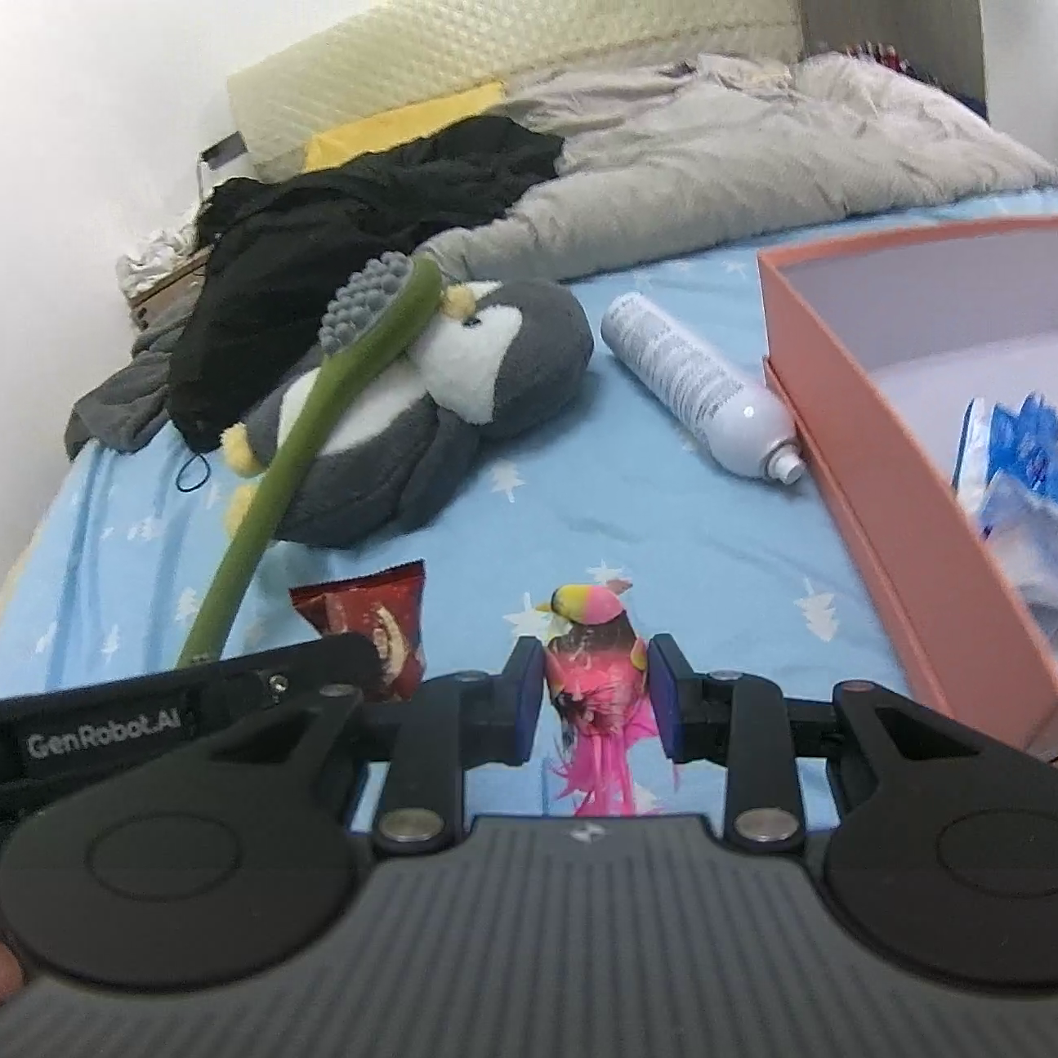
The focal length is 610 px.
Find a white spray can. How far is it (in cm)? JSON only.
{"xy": [733, 414], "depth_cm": 37.9}
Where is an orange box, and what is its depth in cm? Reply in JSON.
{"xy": [887, 329], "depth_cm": 41.4}
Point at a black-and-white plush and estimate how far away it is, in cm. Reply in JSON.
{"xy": [501, 359], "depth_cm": 42.7}
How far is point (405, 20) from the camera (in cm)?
133.0
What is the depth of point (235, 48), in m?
1.306
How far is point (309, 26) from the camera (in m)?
1.325
